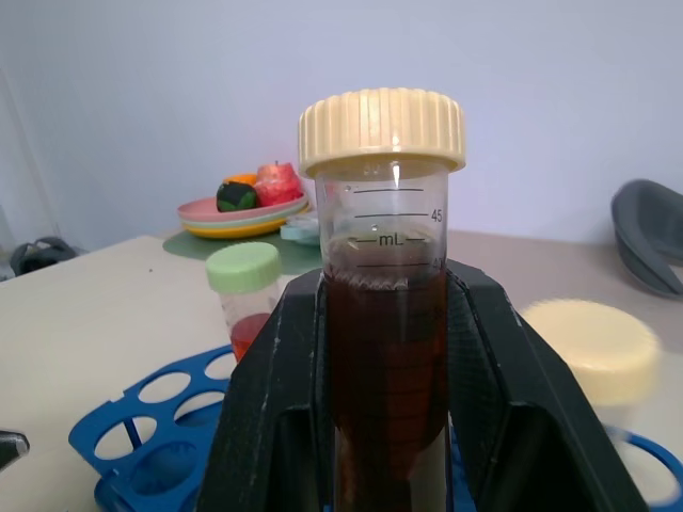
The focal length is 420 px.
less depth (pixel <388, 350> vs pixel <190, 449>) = Pixel <388, 350>
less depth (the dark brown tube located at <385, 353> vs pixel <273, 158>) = The dark brown tube located at <385, 353>
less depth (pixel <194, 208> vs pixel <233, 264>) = Pixel <233, 264>
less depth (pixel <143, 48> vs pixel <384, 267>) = Pixel <384, 267>
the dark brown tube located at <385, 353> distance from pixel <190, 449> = 146 mm
